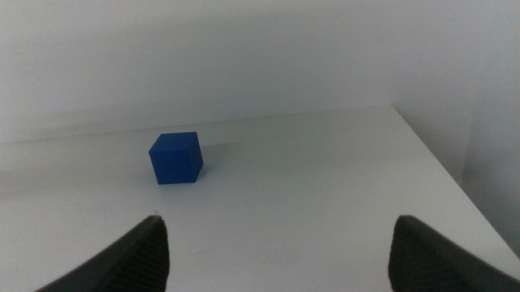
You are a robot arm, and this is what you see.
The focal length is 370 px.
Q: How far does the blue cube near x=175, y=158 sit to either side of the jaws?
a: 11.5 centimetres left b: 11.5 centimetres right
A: a
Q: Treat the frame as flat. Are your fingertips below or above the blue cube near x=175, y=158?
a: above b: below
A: b
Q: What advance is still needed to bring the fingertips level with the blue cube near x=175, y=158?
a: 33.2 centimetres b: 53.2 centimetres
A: a
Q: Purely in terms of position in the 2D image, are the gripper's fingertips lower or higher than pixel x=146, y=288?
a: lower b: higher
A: b
